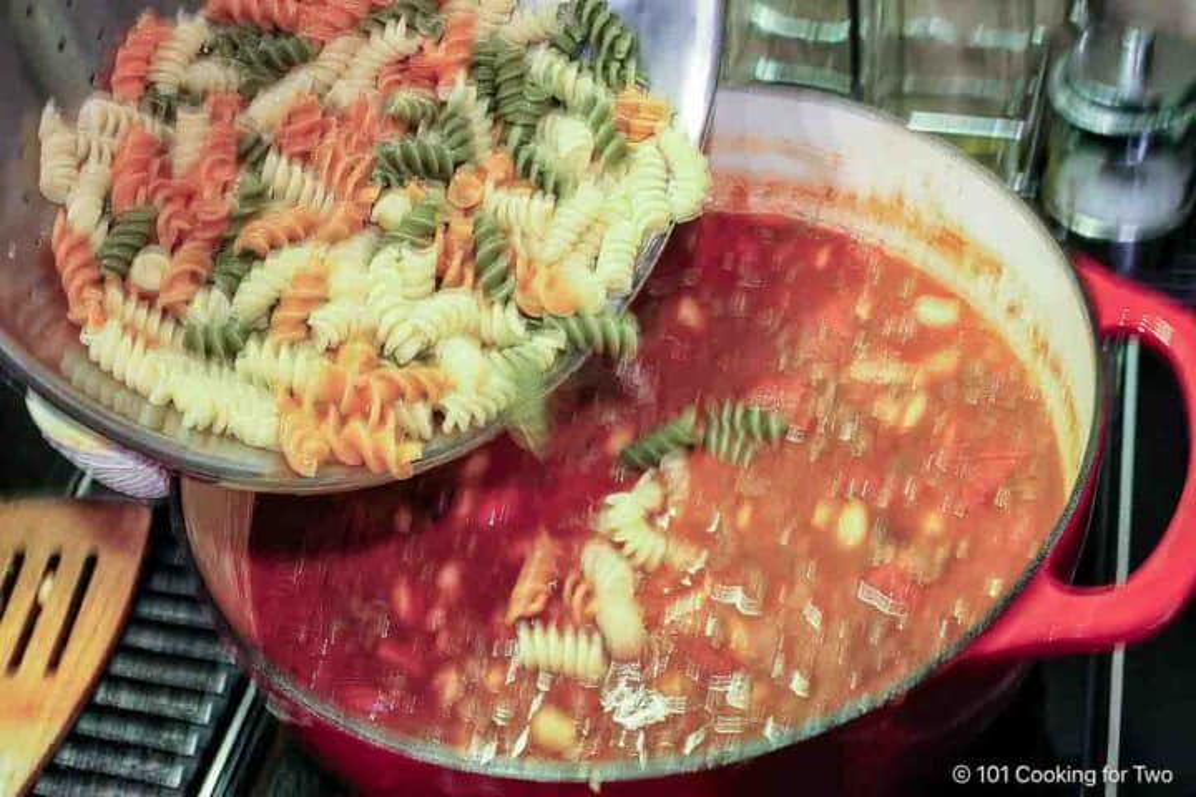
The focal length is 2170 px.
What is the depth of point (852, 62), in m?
0.82
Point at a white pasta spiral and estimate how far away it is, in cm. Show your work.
Pixel: (613, 598)
Edges: (597, 540), (632, 658)
Size in pixels = √((632 - 597)² + (658 - 540)²) = 123 px
Physical size ≈ 3.7 cm
Distance = focal length × physical size / size in pixels = 2170 × 3.7 / 123 = 65.3 cm
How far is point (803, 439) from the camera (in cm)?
70.7
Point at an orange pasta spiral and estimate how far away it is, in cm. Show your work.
Pixel: (77, 273)
Edges: (60, 211), (92, 326)
Size in pixels = √((92 - 60)² + (326 - 211)²) = 119 px
Physical size ≈ 3.5 cm
Distance = focal length × physical size / size in pixels = 2170 × 3.5 / 119 = 63.8 cm
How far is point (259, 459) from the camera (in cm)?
61.7
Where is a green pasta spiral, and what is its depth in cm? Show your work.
Pixel: (527, 402)
Edges: (519, 347), (535, 454)
Size in pixels = √((535 - 519)² + (454 - 347)²) = 108 px
Physical size ≈ 3.2 cm
Distance = focal length × physical size / size in pixels = 2170 × 3.2 / 108 = 64.3 cm
